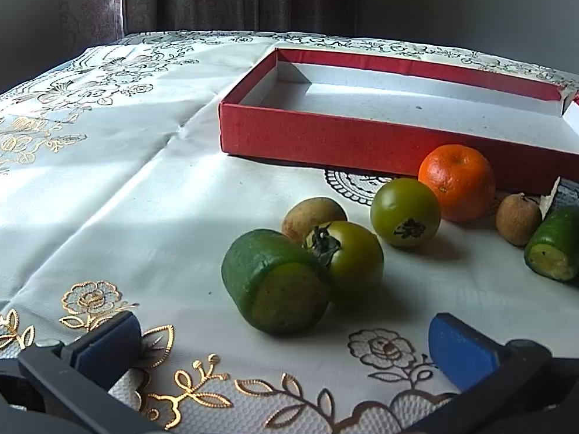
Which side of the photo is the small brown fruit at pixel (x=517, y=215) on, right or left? right
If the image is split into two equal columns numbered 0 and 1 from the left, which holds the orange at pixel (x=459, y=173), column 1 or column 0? column 1
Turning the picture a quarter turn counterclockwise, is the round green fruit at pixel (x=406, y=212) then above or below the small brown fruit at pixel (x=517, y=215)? below
